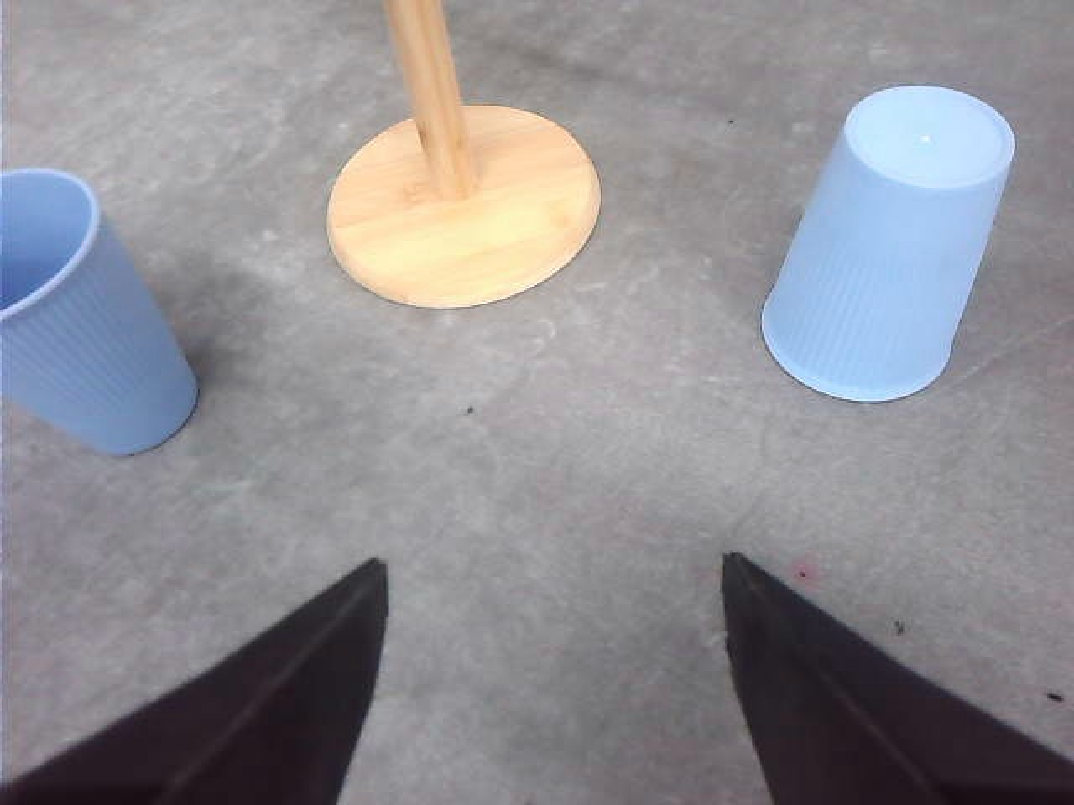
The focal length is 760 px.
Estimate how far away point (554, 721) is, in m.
0.271
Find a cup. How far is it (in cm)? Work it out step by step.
Position in the image: (866, 301)
Edge pixels: (835, 396), (938, 88)
Size in pixels = sqrt((938 - 835)^2 + (396 - 88)^2) = 325 px
Real size ≈ 12.6 cm
Depth = focal length * real size / size in pixels = 760 * 12.6 / 325 = 29.5 cm
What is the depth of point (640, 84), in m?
0.472
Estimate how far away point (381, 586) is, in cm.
11.9
